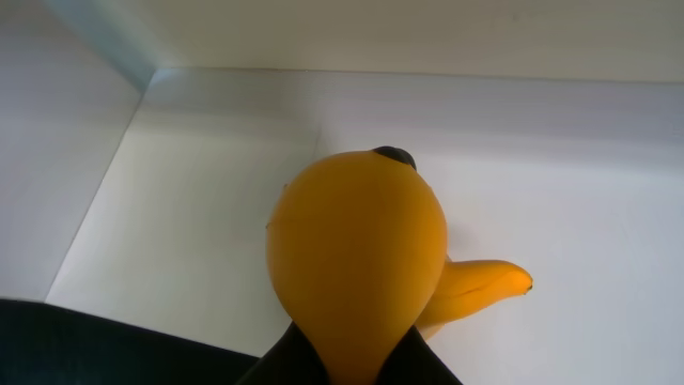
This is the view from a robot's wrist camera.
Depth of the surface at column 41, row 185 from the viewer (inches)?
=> Depth: 8.7 in.
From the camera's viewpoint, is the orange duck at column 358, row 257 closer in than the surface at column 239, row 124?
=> Yes.
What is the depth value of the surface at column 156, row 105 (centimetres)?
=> Roughly 27.9 cm from the viewpoint.
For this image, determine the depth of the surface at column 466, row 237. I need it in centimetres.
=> Close to 19.2 cm.
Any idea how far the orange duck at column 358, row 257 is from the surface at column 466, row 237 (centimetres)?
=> It's about 14.0 cm.
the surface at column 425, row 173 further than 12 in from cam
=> No.
